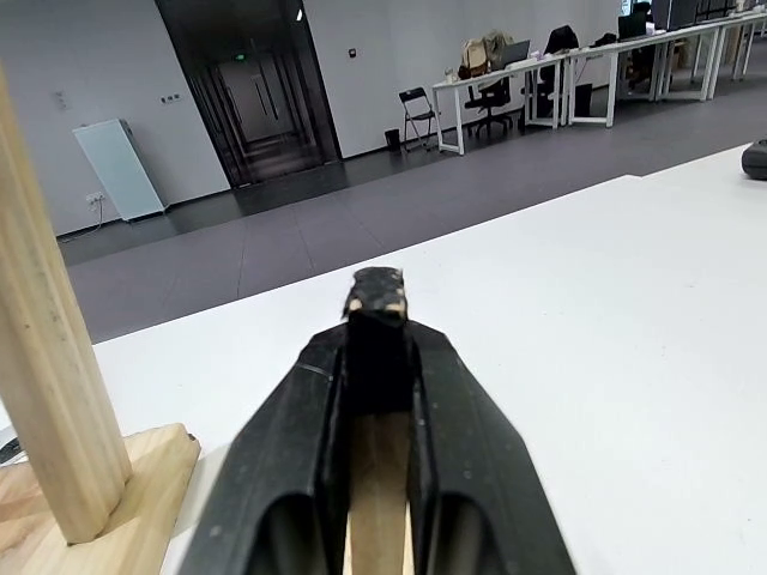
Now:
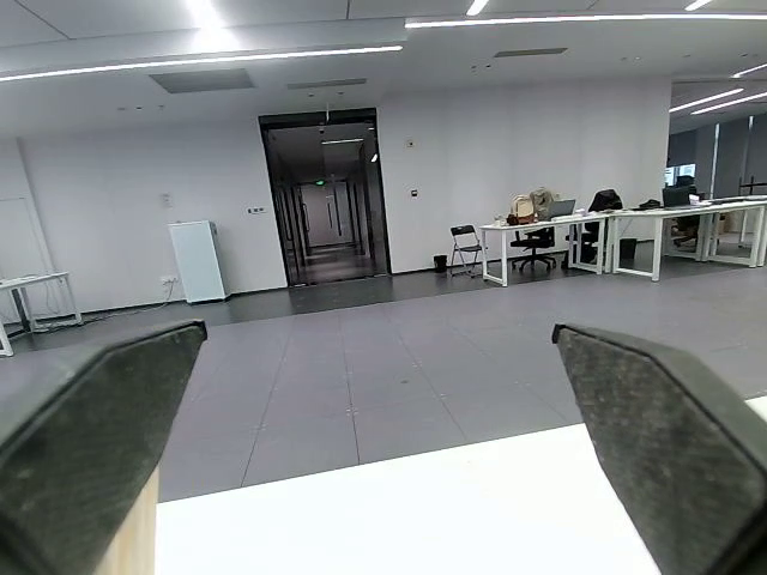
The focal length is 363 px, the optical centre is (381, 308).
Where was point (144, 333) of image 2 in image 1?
on the gripper
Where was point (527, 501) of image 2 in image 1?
[480, 263]
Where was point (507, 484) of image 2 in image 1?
[461, 256]
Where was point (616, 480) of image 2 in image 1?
on the gripper
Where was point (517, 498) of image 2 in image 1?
[470, 263]
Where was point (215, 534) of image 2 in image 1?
[178, 342]
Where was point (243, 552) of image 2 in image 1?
[209, 347]
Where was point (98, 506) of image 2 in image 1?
on the gripper
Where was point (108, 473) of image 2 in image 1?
on the gripper
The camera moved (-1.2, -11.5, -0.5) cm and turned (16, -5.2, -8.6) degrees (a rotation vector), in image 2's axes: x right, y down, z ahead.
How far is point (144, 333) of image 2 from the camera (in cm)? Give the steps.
Same point in image 1: it moves with the camera, so can't triangulate
Depth ≈ 7.3 cm
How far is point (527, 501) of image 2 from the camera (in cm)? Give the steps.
Same point in image 1: (480, 263)
Lens distortion: small
Without the rotation = (480, 263) rotated by (-16, 5.2, 8.6) degrees = (516, 384)
Disparity in y = 384 − 501 = -117 px
Pixels from centre = 384 − 308 = 76 px
Depth = (focal length × move down − pixels from centre × move ahead) ÷ disparity = (363 × (-11.5) − 76 × (-0.5)) ÷ (-117) = (-4174.5 − (-38)) ÷ (-117) = -4136.5 ÷ (-117) = 35.4 cm
